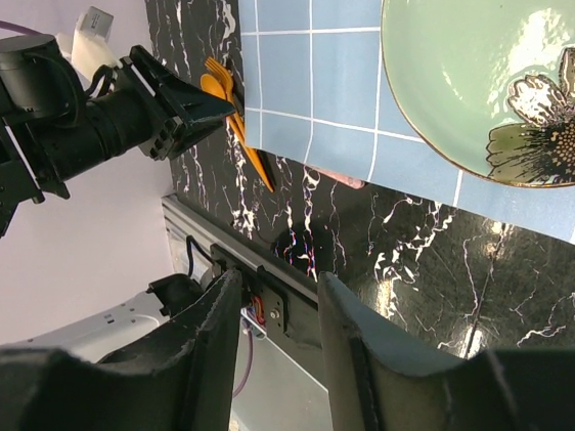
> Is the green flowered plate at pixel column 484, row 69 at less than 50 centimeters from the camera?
yes
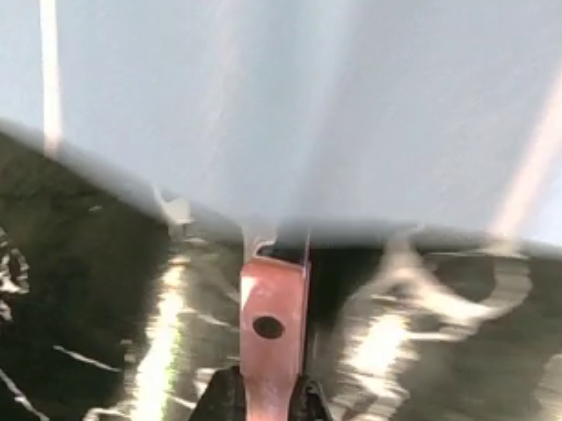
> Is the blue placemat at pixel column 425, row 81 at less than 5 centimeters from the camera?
no
